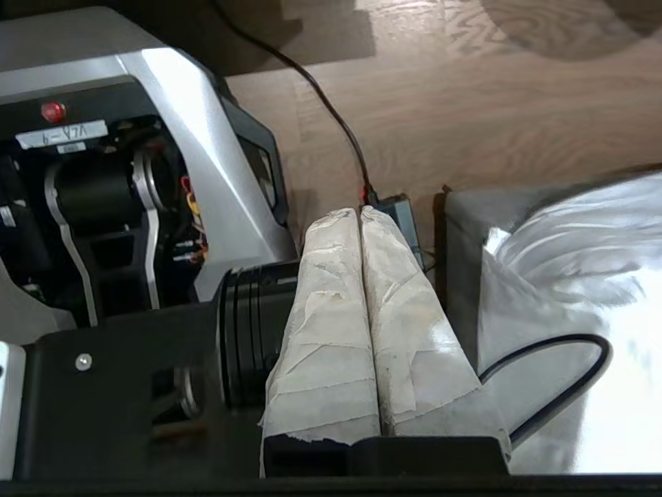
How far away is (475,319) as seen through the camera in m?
0.735

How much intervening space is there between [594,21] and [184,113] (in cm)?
78.6

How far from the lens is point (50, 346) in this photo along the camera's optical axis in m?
0.326

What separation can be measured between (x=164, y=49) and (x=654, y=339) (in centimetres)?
68.0

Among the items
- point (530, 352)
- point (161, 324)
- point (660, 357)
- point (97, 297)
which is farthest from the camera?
point (97, 297)

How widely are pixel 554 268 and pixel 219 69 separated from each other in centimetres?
66.6

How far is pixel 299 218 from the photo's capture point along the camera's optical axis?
0.953 m

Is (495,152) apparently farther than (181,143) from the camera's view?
Yes

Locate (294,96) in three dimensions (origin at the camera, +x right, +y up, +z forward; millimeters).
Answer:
(-71, 294, 860)

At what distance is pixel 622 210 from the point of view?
1.911ft

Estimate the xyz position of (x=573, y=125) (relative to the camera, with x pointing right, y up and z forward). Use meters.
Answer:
(0.502, 0.255, 0.933)

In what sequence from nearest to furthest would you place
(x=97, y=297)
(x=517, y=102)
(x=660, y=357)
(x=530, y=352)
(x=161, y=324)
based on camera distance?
1. (x=161, y=324)
2. (x=660, y=357)
3. (x=530, y=352)
4. (x=97, y=297)
5. (x=517, y=102)

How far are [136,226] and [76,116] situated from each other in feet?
0.618

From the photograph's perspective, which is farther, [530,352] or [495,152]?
[495,152]

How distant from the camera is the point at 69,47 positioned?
22.97 inches

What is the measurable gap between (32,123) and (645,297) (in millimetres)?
795

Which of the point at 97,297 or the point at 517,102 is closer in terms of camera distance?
the point at 97,297

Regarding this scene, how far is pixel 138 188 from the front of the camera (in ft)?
2.295

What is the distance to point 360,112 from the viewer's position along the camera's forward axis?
2.894 feet

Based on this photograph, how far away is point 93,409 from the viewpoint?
11.87 inches

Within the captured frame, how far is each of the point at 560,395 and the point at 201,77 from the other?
62.4cm

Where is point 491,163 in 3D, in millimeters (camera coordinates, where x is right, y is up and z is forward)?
(337, 178, 947)

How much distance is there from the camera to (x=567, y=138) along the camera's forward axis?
94.4 centimetres
